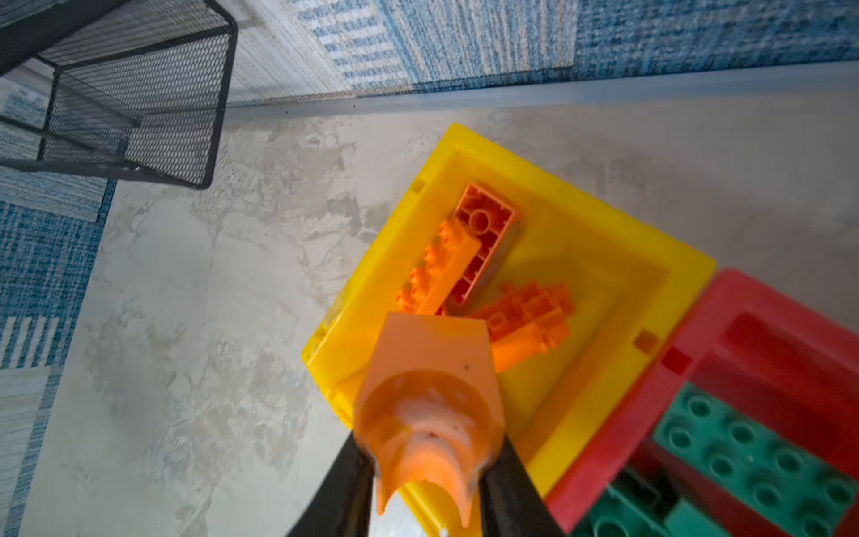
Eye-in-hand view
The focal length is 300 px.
how far forward along the approach axis is the studded orange lego at x=448, y=254 relative to the finger tips
A. 39.3 cm
B. 9.1 cm
C. 19.0 cm
B

State the distance between the gripper fingertips and the red container at x=767, y=329.
A. 16.8 cm
B. 8.1 cm
C. 11.7 cm
C

I'm trying to aim at the studded orange lego at x=448, y=254 — tell me the sideways and up/down shift. [cm]
1.5 cm right; 1.6 cm up.

in gripper frame, up/down to the yellow bin at x=633, y=274?
A. 2.8 cm up
B. 2.8 cm down
A

How far apart sideways are the gripper tips and the yellow bin at x=633, y=274, and in what direction?
A. 8.7 cm right
B. 8.7 cm left
A

